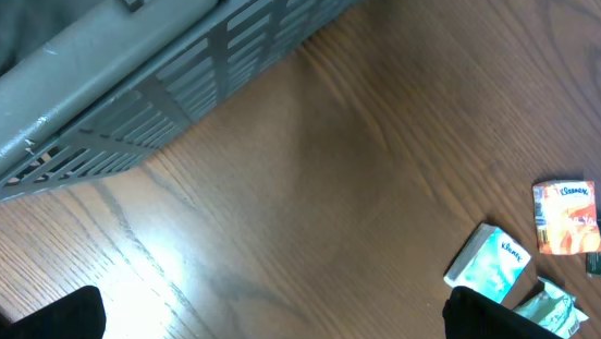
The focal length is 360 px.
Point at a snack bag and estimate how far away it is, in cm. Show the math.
Pixel: (565, 197)
Endpoints: (563, 181), (571, 254)
Apparent size = sqrt((571 - 563)^2 + (254 - 181)^2) = 73 px
Actual size ≈ 7.5 cm
Distance from the camera = focal length * actual size / apparent size = 360 * 7.5 / 73 = 37.0 cm
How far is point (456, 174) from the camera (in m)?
0.374
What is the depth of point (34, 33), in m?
0.323
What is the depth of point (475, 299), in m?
0.082
